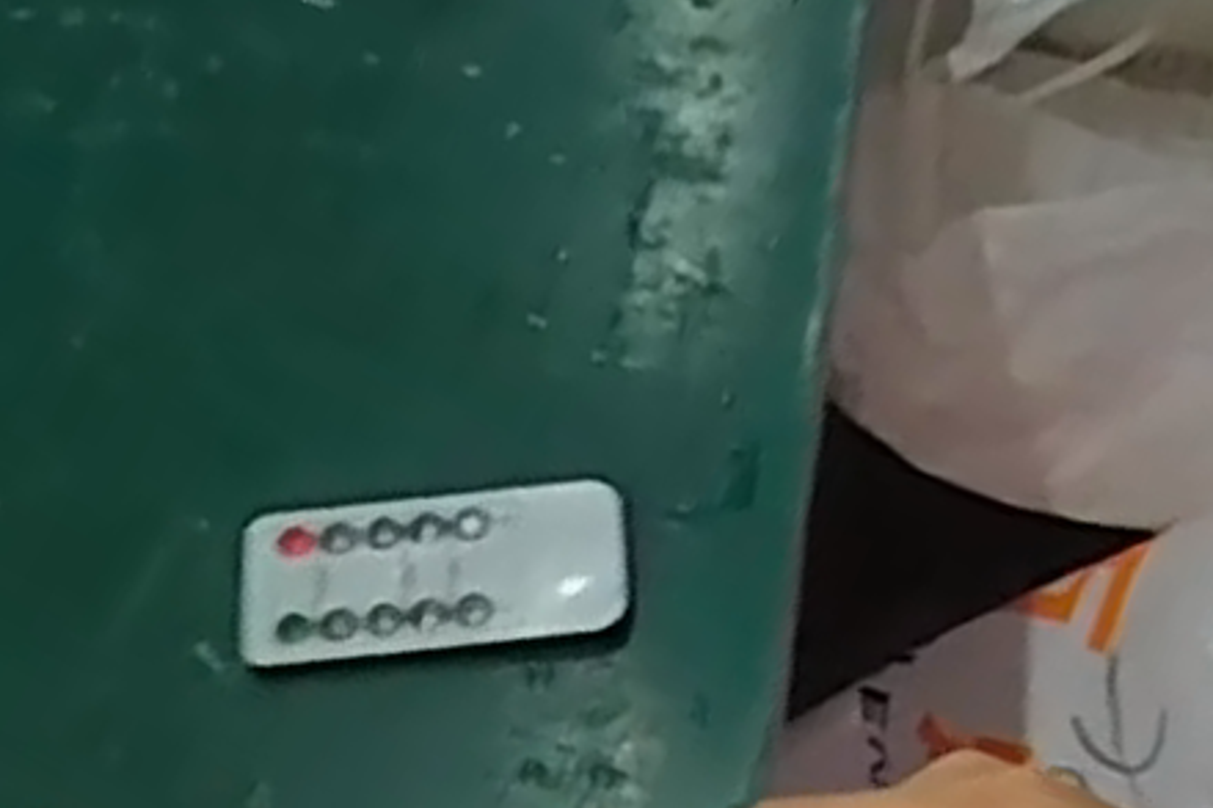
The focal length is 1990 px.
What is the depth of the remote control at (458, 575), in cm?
44.1
